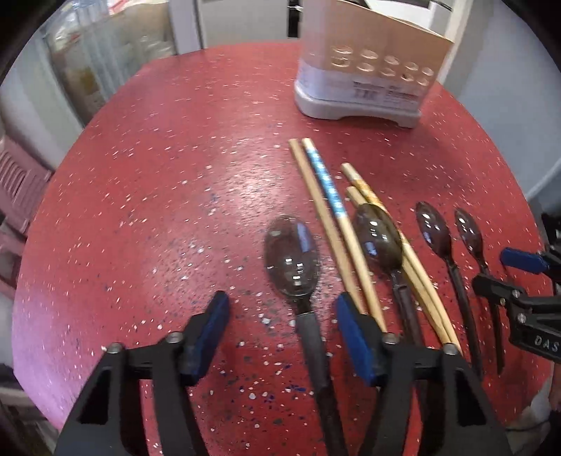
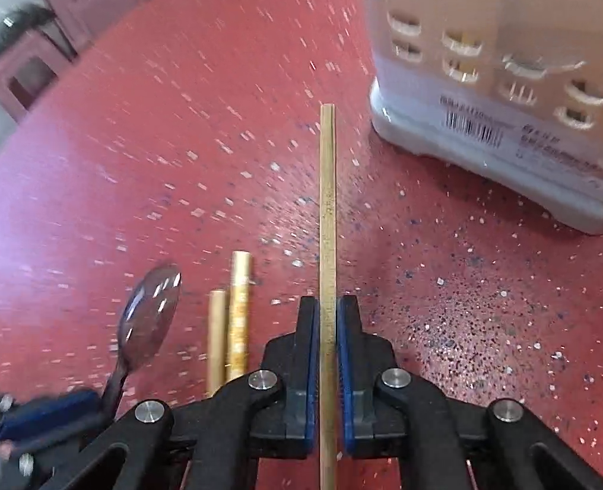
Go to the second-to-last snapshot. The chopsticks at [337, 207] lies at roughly 14.3 centimeters from the camera.
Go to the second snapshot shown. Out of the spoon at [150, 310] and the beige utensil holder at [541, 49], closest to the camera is the beige utensil holder.
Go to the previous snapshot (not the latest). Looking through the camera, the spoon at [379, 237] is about 13.1 centimeters away.
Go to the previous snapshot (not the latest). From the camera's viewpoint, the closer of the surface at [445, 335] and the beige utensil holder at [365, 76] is the surface at [445, 335].
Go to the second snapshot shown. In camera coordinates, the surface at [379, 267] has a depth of 17.0 centimeters.
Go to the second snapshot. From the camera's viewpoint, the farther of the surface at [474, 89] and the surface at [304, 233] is the surface at [304, 233].
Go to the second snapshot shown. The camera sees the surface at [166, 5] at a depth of 35.0 centimeters.
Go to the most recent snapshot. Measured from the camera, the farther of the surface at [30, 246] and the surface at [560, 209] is the surface at [30, 246].
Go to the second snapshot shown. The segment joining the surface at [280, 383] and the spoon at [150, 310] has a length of 8.8 centimeters.
